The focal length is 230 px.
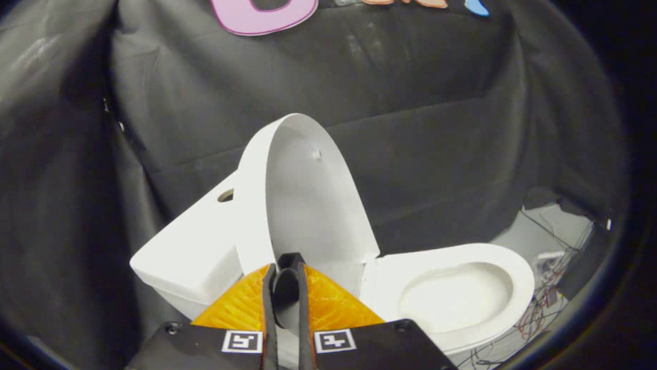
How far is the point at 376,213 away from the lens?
2.366 ft

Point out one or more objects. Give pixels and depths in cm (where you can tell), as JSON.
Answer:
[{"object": "toilet lid", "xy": [304, 198]}, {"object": "tank", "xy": [191, 253], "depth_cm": 17.9}]

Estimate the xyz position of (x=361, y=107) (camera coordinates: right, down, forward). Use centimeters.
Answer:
(9.4, -23.3, 58.7)

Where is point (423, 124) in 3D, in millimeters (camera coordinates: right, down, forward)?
(290, -202, 637)

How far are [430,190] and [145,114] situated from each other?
88.4 cm

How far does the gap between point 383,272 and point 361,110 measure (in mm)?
462

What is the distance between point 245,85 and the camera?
0.502 meters

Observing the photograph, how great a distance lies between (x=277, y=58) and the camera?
49.1cm

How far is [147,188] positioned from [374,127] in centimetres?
61.4

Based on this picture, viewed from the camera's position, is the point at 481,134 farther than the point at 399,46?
Yes

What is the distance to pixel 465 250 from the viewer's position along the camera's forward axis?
18.44 inches

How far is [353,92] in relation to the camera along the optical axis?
56.6 centimetres

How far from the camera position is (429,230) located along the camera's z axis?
796 mm

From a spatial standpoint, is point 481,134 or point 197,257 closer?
point 197,257

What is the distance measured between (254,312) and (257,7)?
675 mm

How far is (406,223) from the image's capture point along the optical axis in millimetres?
761

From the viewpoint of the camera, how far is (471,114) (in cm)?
65.5

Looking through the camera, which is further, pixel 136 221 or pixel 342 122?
pixel 342 122
